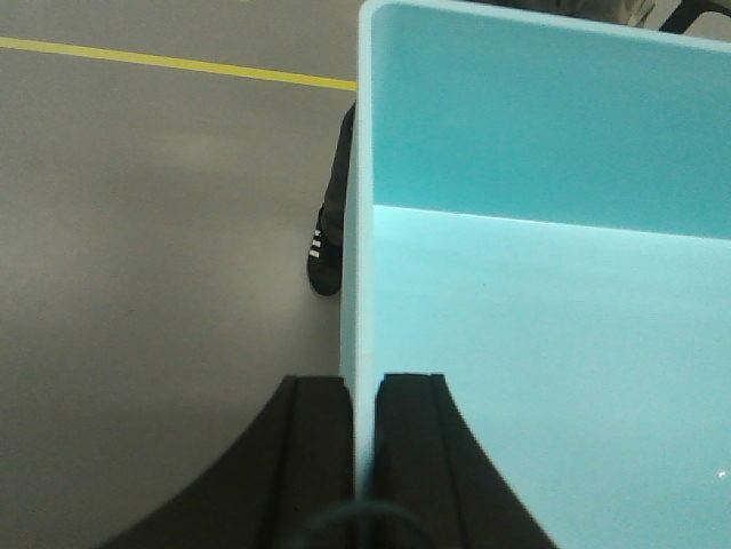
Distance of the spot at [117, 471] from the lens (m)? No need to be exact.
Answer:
1.10 m
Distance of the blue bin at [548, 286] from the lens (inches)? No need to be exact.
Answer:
10 in
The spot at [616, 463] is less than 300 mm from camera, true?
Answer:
yep
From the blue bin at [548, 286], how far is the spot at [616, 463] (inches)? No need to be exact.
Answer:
3 in
